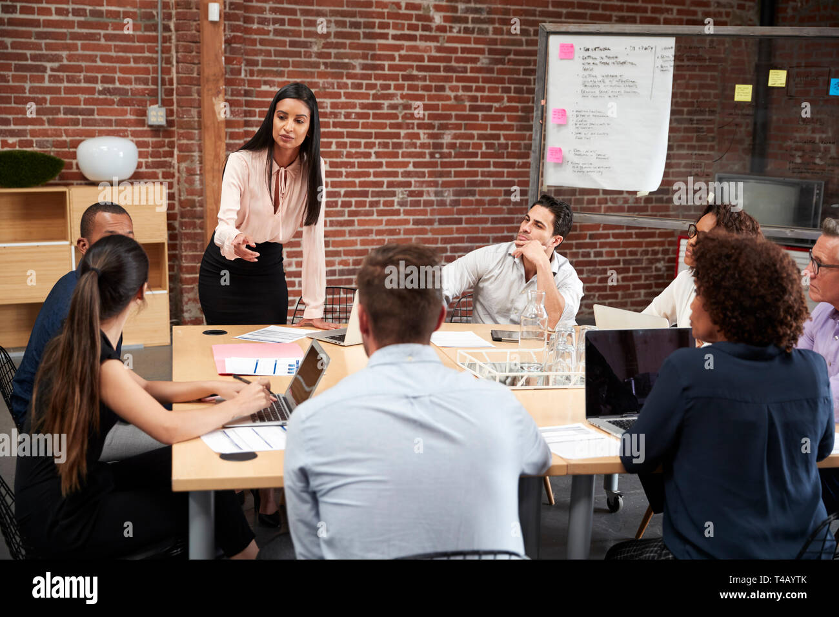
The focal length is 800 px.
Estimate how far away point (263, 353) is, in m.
2.86
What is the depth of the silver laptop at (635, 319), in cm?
271.9
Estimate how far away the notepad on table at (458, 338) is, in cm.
311.1
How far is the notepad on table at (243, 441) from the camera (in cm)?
201.8
